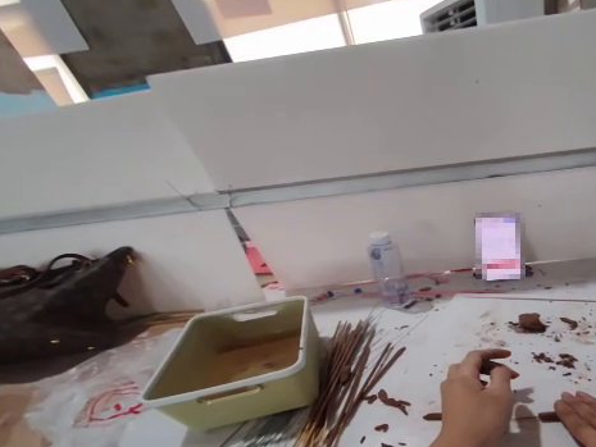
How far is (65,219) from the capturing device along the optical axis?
3.343 ft

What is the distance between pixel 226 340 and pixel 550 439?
551mm

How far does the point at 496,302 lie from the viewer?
2.054 ft

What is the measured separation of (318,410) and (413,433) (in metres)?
0.142

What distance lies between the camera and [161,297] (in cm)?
106.4

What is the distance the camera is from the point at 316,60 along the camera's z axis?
721 mm

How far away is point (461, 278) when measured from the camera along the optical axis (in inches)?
30.68

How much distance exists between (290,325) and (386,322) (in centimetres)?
16.6

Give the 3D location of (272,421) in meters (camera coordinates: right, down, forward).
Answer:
(-0.045, 0.328, 0.481)

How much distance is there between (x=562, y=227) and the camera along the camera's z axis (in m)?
0.705

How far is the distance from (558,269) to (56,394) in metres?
0.862

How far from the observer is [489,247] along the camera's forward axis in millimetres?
704

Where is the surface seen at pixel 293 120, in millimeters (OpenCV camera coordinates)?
(5, -208, 758)

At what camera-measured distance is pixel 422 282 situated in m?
0.817

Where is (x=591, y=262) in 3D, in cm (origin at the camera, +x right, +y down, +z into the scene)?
(57.9, 7.8, 68.7)

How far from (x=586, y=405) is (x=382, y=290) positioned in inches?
18.04

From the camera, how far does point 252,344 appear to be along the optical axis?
68.9 centimetres

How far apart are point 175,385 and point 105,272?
420 millimetres
